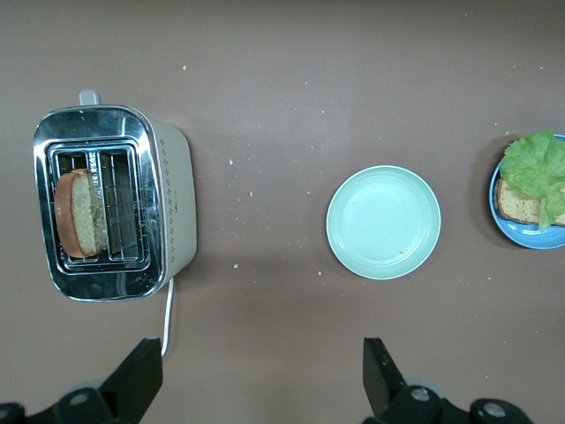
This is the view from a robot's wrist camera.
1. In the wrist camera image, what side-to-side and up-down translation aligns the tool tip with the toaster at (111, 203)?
21.7 cm left and 5.3 cm up
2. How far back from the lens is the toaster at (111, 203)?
About 44.4 cm
